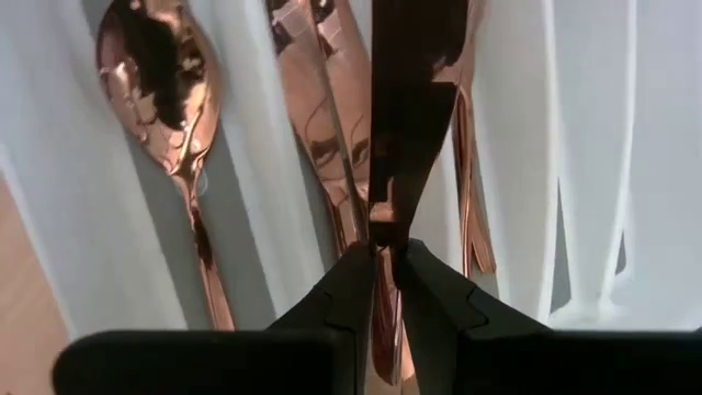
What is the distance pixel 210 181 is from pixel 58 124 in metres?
0.049

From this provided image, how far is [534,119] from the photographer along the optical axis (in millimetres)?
167

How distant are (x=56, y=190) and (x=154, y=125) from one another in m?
0.040

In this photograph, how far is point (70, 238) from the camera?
0.116m

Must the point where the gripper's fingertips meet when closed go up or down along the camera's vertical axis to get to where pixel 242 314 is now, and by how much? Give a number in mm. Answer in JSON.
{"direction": "down", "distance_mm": 24}

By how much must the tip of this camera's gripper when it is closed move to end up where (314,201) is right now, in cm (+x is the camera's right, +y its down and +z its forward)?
(-2.5, -1.9, 2.6)

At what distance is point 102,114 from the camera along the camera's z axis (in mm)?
116

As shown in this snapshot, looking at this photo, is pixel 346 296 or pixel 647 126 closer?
pixel 346 296

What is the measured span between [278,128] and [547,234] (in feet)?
0.469

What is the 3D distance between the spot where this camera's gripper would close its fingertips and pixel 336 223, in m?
0.035

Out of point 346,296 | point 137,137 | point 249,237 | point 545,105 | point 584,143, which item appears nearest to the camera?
point 346,296

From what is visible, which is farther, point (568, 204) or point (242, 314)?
point (568, 204)

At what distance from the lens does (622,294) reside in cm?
21.6

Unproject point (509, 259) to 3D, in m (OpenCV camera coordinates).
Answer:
(0.082, 0.031, 0.187)

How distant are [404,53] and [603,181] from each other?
186 millimetres

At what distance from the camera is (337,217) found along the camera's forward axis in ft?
0.454

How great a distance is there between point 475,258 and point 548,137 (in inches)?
2.67

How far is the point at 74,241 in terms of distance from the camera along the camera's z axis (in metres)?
0.116

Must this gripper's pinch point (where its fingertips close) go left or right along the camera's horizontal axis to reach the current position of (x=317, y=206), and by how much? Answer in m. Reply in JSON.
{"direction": "left", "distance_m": 0.024}

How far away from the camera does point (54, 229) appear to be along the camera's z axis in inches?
4.49

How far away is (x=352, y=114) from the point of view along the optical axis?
131mm

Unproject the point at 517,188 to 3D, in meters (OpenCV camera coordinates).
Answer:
(0.082, -0.006, 0.177)

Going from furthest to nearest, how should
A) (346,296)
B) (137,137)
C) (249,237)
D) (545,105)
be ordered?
(545,105) → (249,237) → (137,137) → (346,296)

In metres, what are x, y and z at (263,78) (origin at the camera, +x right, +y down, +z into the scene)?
(-0.031, -0.042, 0.121)

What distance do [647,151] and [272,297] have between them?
0.222m

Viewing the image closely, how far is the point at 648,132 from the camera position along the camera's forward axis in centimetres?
20.0
